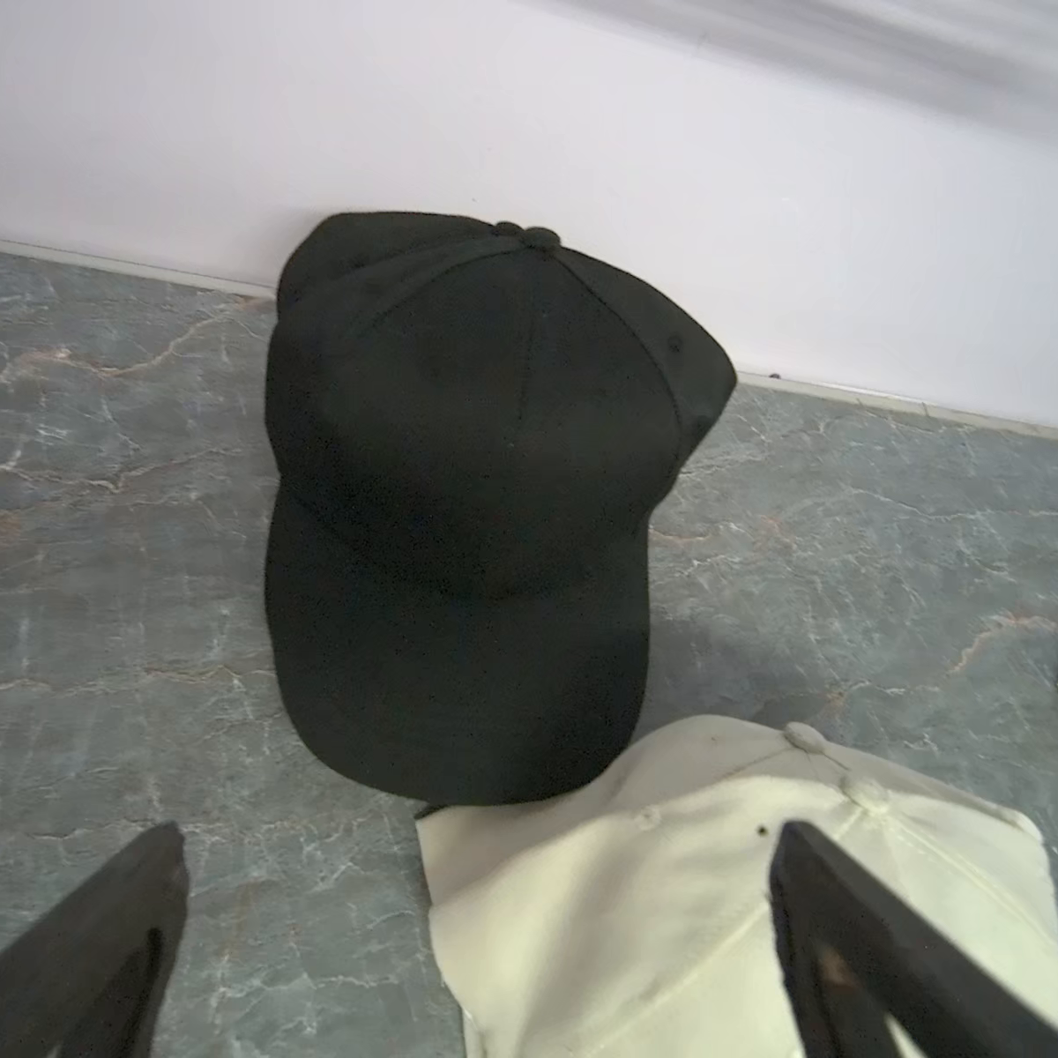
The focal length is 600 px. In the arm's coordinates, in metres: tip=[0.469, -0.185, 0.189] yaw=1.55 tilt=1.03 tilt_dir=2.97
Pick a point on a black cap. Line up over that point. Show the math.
Black cap: at (495, 394)
Where the gripper would land: (359, 884)
Gap right in the picture ≈ 0.026 m
Gap up in the picture ≈ 0.144 m
Picture right, in the arm's axes = (cos(yaw), sin(yaw)) = (cos(1.55), sin(1.55)) = (0.021, 1.000)
Picture up, in the arm's axes = (-sin(yaw), cos(yaw)) = (-1.000, 0.021)
Move = gap right × picture right + gap up × picture up = 0.026 × (0.021, 1.000) + 0.144 × (-1.000, 0.021) = (-0.143, 0.029) m
New position = tip + move = (0.469, -0.185) + (-0.143, 0.029) = (0.326, -0.156) m
Length of the move = √((-0.143)² + 0.029²) = 0.146 m
Lined up to begin with (within 0.02 m)? 0.146 ≥ 0.02, so no
